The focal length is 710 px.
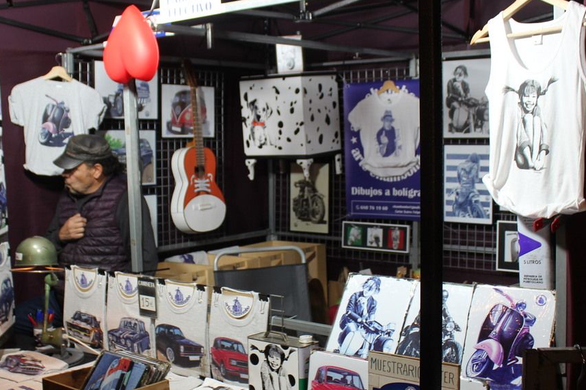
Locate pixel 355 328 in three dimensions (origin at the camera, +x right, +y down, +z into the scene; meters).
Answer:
(0.23, 0.49, 2.61)

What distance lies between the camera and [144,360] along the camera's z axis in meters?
2.39

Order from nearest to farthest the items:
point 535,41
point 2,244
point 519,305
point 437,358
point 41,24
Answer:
point 437,358, point 519,305, point 535,41, point 2,244, point 41,24

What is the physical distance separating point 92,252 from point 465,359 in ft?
9.37

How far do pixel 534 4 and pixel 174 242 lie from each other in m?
3.24

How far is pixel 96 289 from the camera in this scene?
331 cm

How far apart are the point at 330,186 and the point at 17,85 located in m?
2.68

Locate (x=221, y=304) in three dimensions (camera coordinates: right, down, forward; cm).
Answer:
(-29, 44, 280)

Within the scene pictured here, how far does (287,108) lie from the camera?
562 centimetres

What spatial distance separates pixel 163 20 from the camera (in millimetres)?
3445

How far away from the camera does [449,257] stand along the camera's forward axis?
5576mm

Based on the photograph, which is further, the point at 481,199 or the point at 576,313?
the point at 481,199

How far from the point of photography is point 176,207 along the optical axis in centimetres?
528

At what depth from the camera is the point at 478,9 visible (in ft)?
18.7

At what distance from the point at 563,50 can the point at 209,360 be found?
5.88 feet

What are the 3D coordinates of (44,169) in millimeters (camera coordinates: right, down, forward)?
(-1775, -186, 4983)

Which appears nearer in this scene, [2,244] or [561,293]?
[561,293]

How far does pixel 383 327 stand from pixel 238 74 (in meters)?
4.18

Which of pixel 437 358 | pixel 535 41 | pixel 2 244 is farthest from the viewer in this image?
pixel 2 244

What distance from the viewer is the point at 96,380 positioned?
7.96ft

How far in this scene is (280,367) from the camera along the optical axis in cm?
247

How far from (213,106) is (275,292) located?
229 cm

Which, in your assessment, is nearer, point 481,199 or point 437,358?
point 437,358
